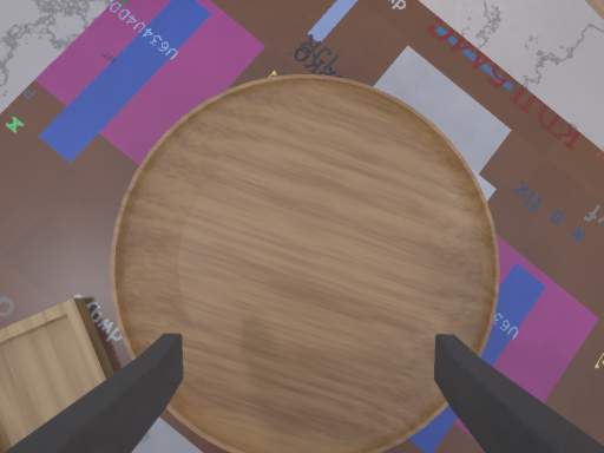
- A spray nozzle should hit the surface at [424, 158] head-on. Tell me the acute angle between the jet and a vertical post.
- 23 degrees
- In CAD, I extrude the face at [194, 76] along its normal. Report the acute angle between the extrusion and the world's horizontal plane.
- 90 degrees
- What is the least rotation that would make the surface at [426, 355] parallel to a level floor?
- 18 degrees
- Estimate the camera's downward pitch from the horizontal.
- 81 degrees
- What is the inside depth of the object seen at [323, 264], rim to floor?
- 0.6 inches
